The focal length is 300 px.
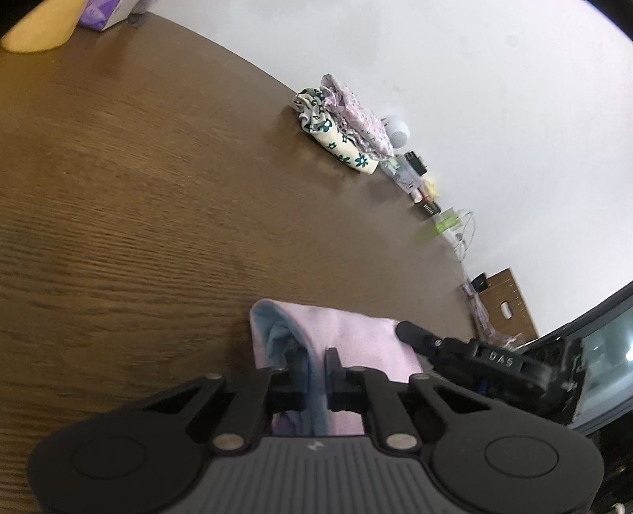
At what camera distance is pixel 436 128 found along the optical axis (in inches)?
28.25

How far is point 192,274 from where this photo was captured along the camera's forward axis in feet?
0.540

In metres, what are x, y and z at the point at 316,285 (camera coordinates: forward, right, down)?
(0.254, -0.001, -0.001)

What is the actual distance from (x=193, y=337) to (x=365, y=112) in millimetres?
474

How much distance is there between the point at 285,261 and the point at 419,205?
755 millimetres

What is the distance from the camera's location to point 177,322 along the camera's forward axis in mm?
143

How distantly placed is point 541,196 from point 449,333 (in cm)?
120.1

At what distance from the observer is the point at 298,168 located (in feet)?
1.125

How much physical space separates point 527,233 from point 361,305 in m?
1.603

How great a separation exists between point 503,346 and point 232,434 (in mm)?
867

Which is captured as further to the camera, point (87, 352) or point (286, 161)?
point (286, 161)

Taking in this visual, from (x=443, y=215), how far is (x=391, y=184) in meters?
0.370

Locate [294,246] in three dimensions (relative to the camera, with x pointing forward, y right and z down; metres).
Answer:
(0.257, -0.020, -0.036)

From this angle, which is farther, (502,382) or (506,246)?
(506,246)

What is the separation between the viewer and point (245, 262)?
0.203 m

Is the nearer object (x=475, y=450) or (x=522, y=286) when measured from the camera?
(x=475, y=450)

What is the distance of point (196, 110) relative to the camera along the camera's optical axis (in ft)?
0.797

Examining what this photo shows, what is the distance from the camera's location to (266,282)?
210 millimetres

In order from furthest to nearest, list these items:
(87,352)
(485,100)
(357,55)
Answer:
(485,100) → (357,55) → (87,352)

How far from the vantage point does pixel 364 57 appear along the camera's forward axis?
1.650ft

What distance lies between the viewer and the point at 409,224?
0.633 m

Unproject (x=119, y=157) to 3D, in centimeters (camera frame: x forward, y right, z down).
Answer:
(15.4, -13.5, -8.8)

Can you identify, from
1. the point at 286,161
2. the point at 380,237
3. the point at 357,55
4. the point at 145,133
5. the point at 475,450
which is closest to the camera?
the point at 475,450
